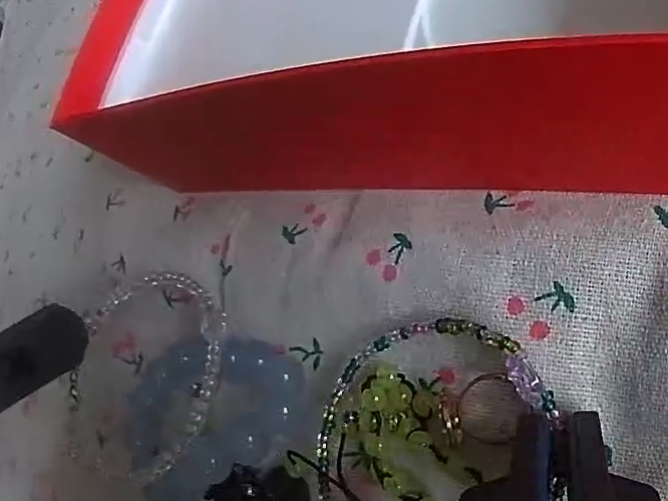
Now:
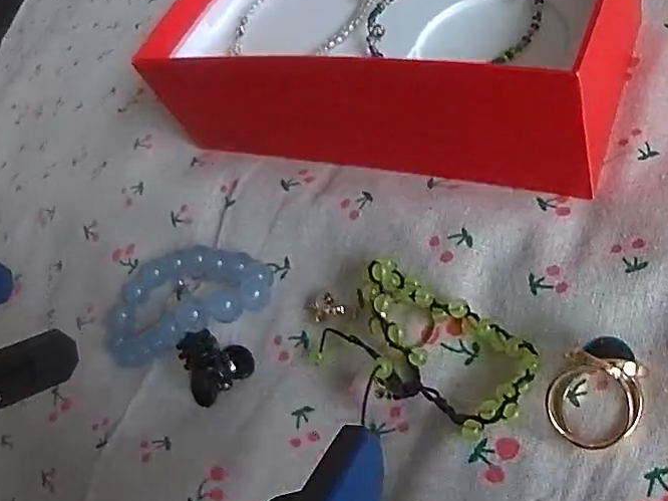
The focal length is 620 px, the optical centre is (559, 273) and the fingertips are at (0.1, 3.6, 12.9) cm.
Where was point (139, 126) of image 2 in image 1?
[110, 176]
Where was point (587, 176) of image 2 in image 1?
out of view
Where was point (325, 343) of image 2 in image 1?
[391, 463]
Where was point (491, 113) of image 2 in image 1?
[587, 100]
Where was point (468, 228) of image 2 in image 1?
[563, 281]
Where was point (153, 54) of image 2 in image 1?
[77, 105]
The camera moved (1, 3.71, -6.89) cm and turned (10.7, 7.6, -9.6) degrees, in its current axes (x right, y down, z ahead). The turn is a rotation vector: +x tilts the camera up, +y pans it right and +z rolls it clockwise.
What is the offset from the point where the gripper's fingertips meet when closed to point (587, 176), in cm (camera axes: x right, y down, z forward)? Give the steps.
Same point in image 1: out of view, so can't triangulate
Depth by eye ≈ 18.7 cm
Right of the camera = (x - centre x) · depth / focal length = (587 - 559) · 18.7 / 620 = 0.8 cm
Down from the camera = (y - centre y) · depth / focal length = (176 - 273) · 18.7 / 620 = -2.9 cm
Offset = (right, down, depth) - fingertips = (0.8, -2.9, 18.7) - (0.1, 3.6, 12.9) = (0.7, -6.5, 5.8) cm
If I closed now, would that point be between the fingertips? no
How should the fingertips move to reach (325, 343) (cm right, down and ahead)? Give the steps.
Same point in image 1: (391, 463)
Lens distortion: significant, but it mostly cancels in the depth
Without the rotation = (391, 463) rotated by (-10.7, -7.6, 9.6) degrees = (237, 569)
Disparity in y = 569 - 343 = 226 px
Pixels from centre = 569 - 273 = 296 px
Depth = (focal length · move down - pixels from centre · move ahead) / disparity = (620 · 3.71 - 296 · (-6.89)) / 226 = (2300.2 - (-2039.44)) / 226 = 4339.64 / 226 = 19.2 cm
Right of the camera ≈ -7.7 cm
Down from the camera ≈ 2.3 cm
Offset = (right, down, depth) - fingertips = (-7.7, 2.3, 19.2) - (0.1, 3.6, 12.9) = (-7.8, -1.3, 6.3) cm
If I closed now, would that point be between the fingertips? no
